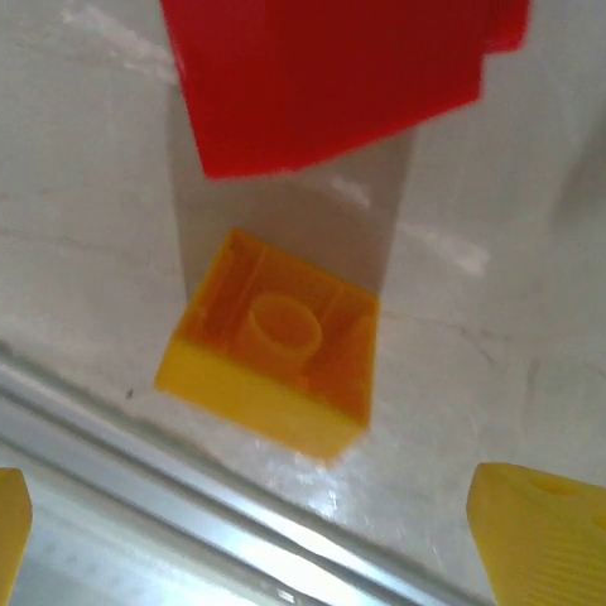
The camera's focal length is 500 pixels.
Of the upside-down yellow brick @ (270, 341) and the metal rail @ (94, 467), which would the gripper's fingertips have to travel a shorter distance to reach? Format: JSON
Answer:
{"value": "upside-down yellow brick"}
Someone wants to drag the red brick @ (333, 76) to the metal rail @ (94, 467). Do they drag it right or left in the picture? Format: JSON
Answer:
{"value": "left"}
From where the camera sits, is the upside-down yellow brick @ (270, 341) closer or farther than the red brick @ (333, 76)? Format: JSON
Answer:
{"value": "farther"}
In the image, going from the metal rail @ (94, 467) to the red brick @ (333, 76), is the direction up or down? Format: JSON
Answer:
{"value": "up"}
